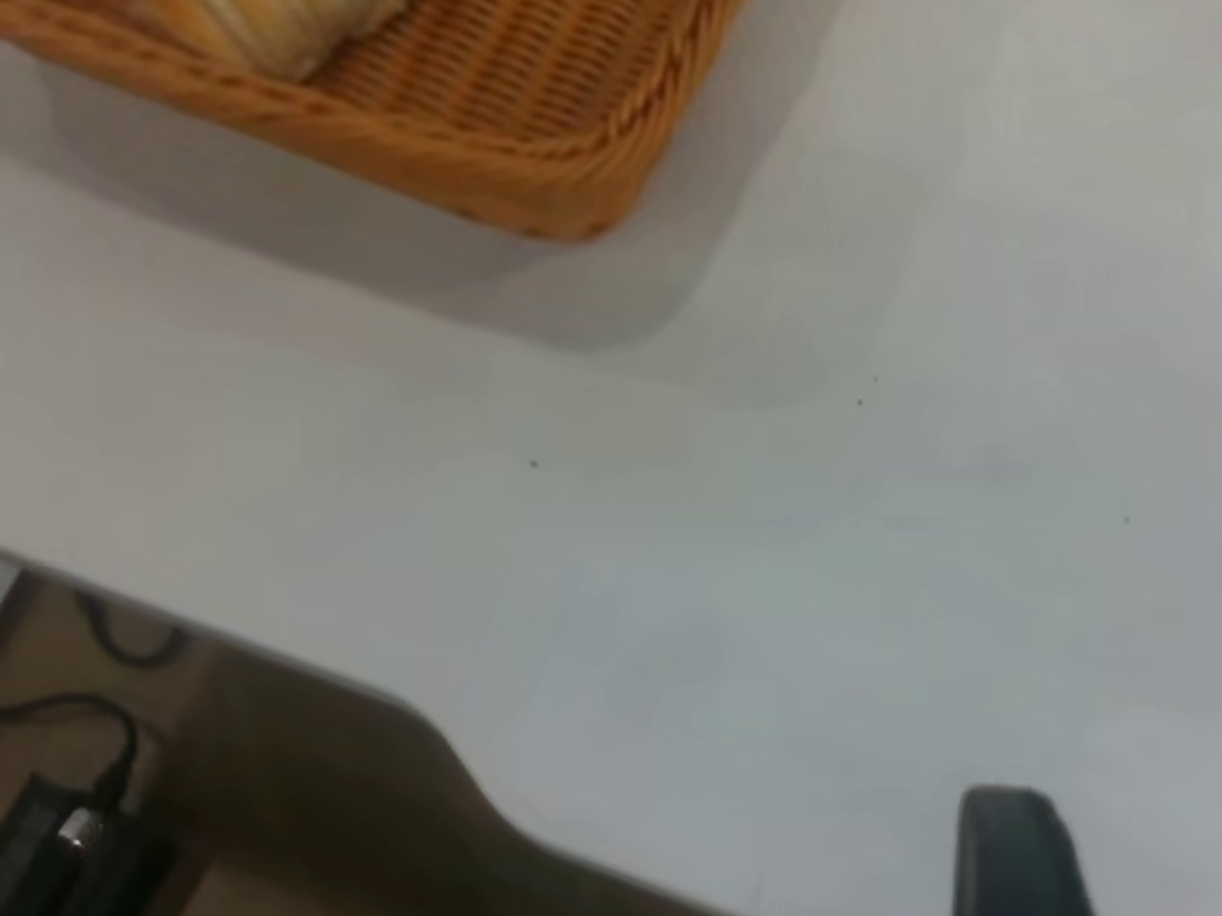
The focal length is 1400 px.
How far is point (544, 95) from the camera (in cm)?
48.4
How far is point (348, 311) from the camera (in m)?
0.468
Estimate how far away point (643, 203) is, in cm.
48.7
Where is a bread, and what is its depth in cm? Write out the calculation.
Pixel: (268, 24)
Edges: (150, 28), (376, 28)
Apparent size = 376 − 150 = 226 px
Real size ≈ 7.2 cm
Distance from the camera = focal length × real size / apparent size = 1400 × 7.2 / 226 = 44.6 cm
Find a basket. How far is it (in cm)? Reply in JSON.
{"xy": [518, 102], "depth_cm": 48.3}
